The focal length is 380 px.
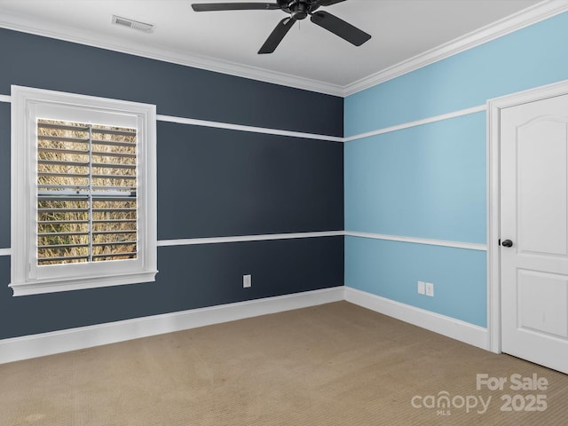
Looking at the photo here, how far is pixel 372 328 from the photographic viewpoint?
12.3 ft

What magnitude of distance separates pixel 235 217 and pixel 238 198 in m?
0.21

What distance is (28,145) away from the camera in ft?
9.97

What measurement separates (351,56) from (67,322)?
362cm

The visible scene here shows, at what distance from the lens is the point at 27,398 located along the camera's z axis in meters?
2.45

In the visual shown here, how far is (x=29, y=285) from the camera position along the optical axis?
3.05 m

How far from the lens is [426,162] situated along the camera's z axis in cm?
378

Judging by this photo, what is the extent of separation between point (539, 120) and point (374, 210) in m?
1.91

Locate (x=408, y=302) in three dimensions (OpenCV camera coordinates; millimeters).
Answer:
(1318, 943, 3967)

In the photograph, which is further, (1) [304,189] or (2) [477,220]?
(1) [304,189]

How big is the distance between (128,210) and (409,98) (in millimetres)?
3037

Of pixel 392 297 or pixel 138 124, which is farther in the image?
pixel 392 297

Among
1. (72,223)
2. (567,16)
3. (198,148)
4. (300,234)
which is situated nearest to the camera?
(567,16)

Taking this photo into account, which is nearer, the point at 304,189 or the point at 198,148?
the point at 198,148

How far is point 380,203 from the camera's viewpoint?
171 inches

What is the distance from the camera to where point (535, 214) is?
287 cm

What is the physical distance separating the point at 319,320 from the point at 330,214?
1359 millimetres

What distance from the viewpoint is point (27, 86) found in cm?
305

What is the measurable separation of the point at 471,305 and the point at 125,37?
3.90m

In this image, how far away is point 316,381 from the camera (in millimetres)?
2660

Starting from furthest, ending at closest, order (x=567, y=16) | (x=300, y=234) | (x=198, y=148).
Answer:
(x=300, y=234), (x=198, y=148), (x=567, y=16)

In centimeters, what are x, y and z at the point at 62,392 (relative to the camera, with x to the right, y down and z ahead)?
(-148, 120, 251)

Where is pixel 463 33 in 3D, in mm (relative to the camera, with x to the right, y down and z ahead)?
(1561, -1561, 3260)
